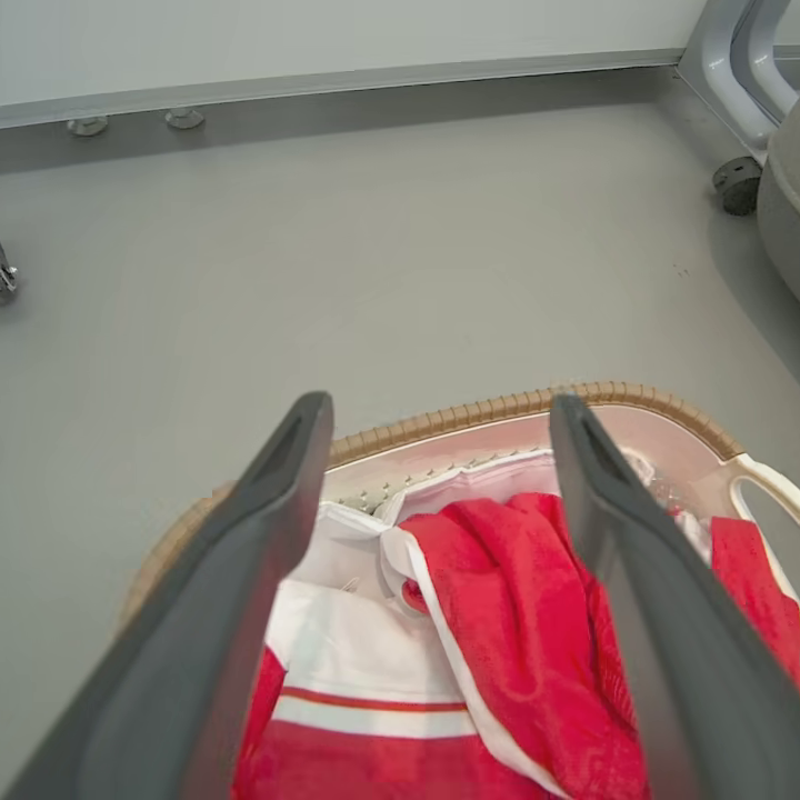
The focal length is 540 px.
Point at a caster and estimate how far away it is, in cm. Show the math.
Location: (739, 173)
Edges: (730, 213), (740, 156)
Apparent size = √((740 − 730)² + (213 − 156)²) = 58 px
Actual size ≈ 5.9 cm
Depth = focal length × actual size ÷ apparent size = 540 × 5.9 ÷ 58 = 54.9 cm
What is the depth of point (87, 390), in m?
0.404
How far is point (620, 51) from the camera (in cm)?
58.9
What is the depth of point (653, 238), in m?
0.557
